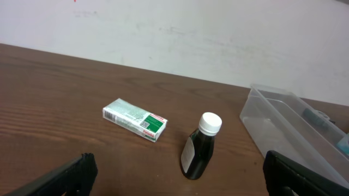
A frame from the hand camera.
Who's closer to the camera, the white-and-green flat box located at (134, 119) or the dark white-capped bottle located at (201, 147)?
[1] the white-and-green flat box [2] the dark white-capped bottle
2
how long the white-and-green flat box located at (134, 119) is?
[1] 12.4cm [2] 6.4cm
1
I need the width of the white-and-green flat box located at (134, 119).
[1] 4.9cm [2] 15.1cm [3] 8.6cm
1
